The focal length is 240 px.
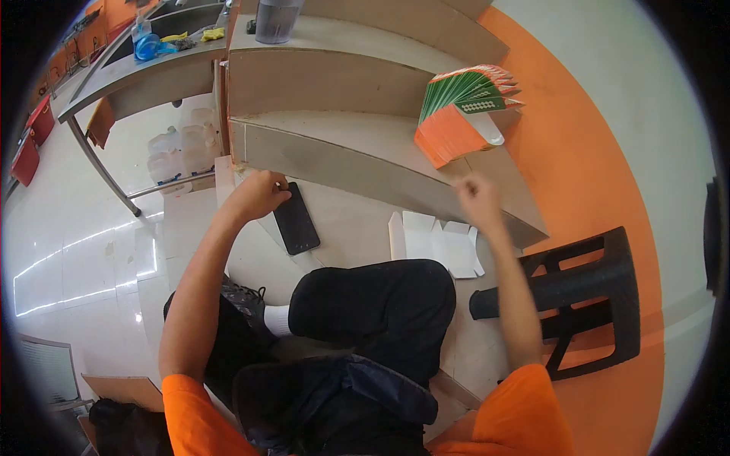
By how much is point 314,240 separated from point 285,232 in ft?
0.210

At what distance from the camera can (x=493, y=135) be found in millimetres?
454

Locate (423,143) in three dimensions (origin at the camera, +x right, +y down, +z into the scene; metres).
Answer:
(0.135, -0.213, 0.501)

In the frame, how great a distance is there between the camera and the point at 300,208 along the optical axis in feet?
1.632

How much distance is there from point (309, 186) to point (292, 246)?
0.533ft

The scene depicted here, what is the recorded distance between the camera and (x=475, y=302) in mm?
609

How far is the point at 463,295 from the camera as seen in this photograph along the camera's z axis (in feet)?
1.988

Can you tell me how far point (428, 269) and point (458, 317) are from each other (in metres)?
0.275

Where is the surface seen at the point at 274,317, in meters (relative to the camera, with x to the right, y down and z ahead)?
(-0.194, 0.174, 0.456)

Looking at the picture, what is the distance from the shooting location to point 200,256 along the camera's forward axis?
0.236 meters

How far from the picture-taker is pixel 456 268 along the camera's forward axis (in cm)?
62.3

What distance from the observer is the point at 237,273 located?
21.52 inches

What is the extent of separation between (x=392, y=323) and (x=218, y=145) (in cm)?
100.5

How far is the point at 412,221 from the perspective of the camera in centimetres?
61.3

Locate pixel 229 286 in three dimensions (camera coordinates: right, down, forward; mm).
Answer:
(-311, 115, 468)

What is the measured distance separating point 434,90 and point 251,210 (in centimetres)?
42.0

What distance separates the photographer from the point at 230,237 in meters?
0.265

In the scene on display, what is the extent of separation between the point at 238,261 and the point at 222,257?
341 mm
